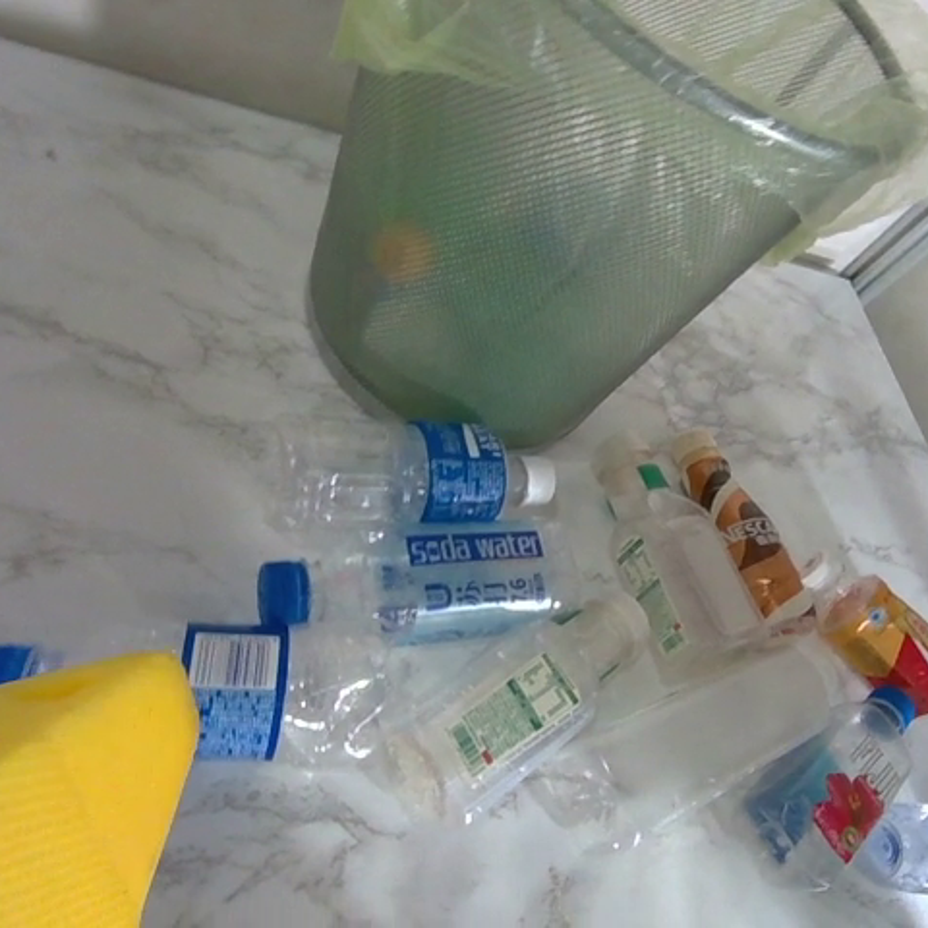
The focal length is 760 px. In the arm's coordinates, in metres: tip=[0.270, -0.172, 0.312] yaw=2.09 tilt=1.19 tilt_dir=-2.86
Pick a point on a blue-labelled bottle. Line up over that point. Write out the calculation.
Blue-labelled bottle: pixel (248, 687)
Spot straight below the gripper: (209, 887)
Offset right in the picture ≈ -0.011 m, ignoring height (the point only appears right of the landing spot because of the viewpoint)
Offset up in the picture ≈ 0.067 m
Picture right, in the arm's axes = (cos(yaw), sin(yaw)) = (cos(2.09), sin(2.09)) = (-0.496, 0.868)
Picture up, in the arm's axes = (-sin(yaw), cos(yaw)) = (-0.868, -0.496)
Move = offset right × picture right + offset up × picture up = -0.011 × (-0.496, 0.868) + 0.067 × (-0.868, -0.496) = (-0.053, -0.043) m
New position = tip + move = (0.270, -0.172) + (-0.053, -0.043) = (0.217, -0.215) m
Distance to move = √((-0.053)² + (-0.043)²) = 0.068 m
Lined up before the move (within 0.02 m)? 0.068 ≥ 0.02, so no
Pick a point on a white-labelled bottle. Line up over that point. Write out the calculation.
White-labelled bottle: pixel (509, 714)
Spot straight below the gripper: (209, 887)
Offset right in the picture ≈ 0.104 m
Offset up in the picture ≈ 0.073 m
Picture right, in the arm's axes = (cos(yaw), sin(yaw)) = (cos(2.09), sin(2.09)) = (-0.496, 0.868)
Picture up, in the arm's axes = (-sin(yaw), cos(yaw)) = (-0.868, -0.496)
Move = offset right × picture right + offset up × picture up = 0.104 × (-0.496, 0.868) + 0.073 × (-0.868, -0.496) = (-0.115, 0.054) m
New position = tip + move = (0.270, -0.172) + (-0.115, 0.054) = (0.155, -0.118) m
Distance to move = √((-0.115)² + 0.054²) = 0.127 m
Lined up before the move (within 0.02 m)? 0.127 ≥ 0.02, so no
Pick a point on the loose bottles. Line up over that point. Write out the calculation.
Loose bottles: pixel (528, 638)
Spot straight below the gripper: (209, 887)
Offset right in the picture ≈ 0.117 m
Offset up in the picture ≈ 0.115 m
Picture right, in the arm's axes = (cos(yaw), sin(yaw)) = (cos(2.09), sin(2.09)) = (-0.496, 0.868)
Picture up, in the arm's axes = (-sin(yaw), cos(yaw)) = (-0.868, -0.496)
Move = offset right × picture right + offset up × picture up = 0.117 × (-0.496, 0.868) + 0.115 × (-0.868, -0.496) = (-0.158, 0.045) m
New position = tip + move = (0.270, -0.172) + (-0.158, 0.045) = (0.112, -0.127) m
Distance to move = √((-0.158)² + 0.045²) = 0.164 m
Lined up before the move (within 0.02 m)? 0.164 ≥ 0.02, so no
